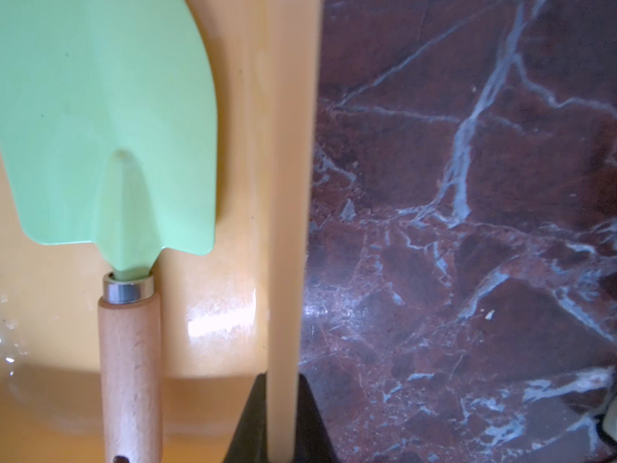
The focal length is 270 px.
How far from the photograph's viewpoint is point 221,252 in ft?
0.349

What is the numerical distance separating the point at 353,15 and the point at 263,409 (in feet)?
0.398

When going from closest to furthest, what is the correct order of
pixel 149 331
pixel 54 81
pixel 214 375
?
pixel 54 81 < pixel 149 331 < pixel 214 375

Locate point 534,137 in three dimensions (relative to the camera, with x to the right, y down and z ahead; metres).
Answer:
(0.091, -0.036, 0.120)

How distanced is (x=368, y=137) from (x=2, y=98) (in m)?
0.125

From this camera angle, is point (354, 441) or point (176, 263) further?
point (354, 441)

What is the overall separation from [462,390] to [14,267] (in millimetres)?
239

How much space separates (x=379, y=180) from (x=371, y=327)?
0.074 m

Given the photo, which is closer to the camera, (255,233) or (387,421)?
(255,233)

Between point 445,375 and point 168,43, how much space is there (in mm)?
199

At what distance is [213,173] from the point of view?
0.089 meters

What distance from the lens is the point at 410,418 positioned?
0.176 metres

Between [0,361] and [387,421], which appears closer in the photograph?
[0,361]

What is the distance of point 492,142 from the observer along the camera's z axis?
11.8cm

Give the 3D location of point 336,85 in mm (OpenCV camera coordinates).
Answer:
(10, -52, 103)

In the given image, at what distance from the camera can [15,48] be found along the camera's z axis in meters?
0.069

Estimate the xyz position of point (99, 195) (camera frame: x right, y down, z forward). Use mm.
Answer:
(-75, -12, 87)

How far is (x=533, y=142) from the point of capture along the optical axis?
4.75 inches

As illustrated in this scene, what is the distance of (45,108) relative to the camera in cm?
7.6

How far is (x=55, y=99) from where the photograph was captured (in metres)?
0.075

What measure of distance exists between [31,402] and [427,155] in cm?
22.2

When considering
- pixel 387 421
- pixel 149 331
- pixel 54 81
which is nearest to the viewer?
pixel 54 81

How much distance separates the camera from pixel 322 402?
0.163m
